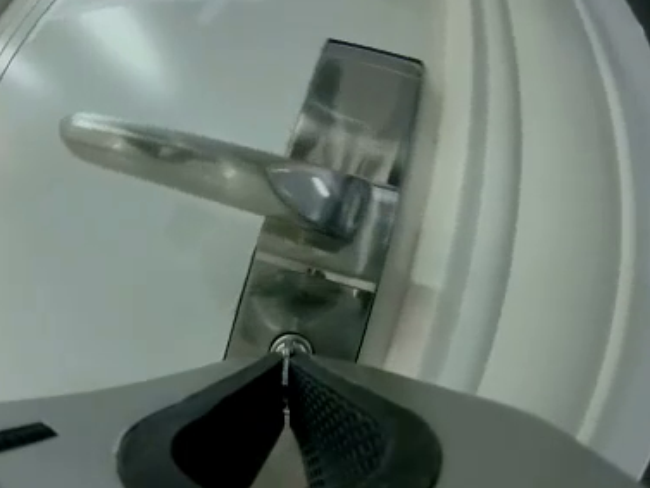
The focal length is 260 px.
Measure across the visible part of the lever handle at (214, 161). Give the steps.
Actual size: about 2.0 cm
Opposite edges: (204, 197), (221, 142)
Size in the image = sqrt((221 - 204)^2 + (197 - 142)^2) = 58 px
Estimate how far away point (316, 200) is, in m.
0.08
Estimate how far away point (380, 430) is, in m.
0.06
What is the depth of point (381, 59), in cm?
15.0
